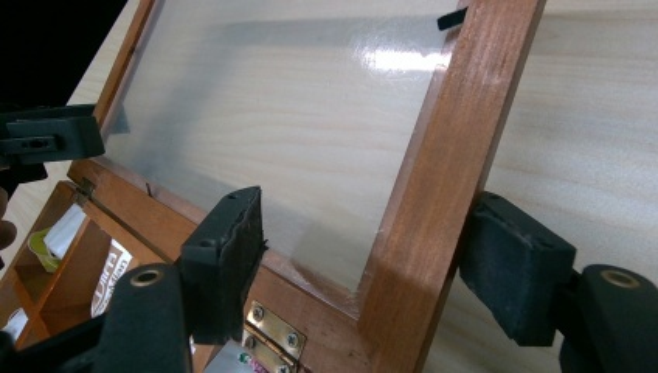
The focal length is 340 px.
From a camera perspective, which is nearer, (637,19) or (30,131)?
(637,19)

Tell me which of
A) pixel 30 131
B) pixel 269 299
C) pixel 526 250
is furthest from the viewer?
pixel 30 131

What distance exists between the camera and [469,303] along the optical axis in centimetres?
12.7

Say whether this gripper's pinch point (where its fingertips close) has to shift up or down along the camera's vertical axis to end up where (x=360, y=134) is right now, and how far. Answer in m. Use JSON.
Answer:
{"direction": "up", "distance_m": 0.030}

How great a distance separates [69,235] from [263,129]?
5.41 inches

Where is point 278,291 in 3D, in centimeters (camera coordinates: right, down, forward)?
(-1.4, 2.9, 9.2)

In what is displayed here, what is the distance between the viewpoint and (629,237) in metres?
0.111

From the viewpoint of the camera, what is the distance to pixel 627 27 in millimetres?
134

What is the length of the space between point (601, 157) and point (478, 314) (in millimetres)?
73

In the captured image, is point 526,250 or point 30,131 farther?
point 30,131

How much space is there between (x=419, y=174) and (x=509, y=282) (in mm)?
31

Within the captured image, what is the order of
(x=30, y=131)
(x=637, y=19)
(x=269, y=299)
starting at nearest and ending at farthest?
(x=269, y=299) < (x=637, y=19) < (x=30, y=131)

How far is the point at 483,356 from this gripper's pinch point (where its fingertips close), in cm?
7.2

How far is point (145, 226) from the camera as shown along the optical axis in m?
0.163

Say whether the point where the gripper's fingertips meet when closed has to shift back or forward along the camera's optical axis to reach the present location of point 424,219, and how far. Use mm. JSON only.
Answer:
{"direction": "back", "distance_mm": 32}

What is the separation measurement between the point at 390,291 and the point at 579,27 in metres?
0.146

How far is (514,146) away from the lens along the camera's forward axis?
0.457 ft

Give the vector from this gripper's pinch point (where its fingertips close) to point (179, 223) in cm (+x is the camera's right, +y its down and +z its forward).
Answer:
(-7.5, 1.0, 3.7)

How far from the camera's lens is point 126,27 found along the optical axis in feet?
1.365

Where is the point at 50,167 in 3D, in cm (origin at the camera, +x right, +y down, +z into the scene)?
(-31.6, -2.2, 38.0)

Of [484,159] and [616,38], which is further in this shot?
[616,38]

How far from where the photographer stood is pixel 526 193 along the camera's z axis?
0.429ft

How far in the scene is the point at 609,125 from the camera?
0.125 meters

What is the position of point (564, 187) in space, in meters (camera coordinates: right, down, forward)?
(0.088, 0.000, 0.125)

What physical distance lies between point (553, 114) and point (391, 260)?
10.5 centimetres

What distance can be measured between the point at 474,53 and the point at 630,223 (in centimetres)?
8.4

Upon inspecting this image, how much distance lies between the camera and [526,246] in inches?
2.56
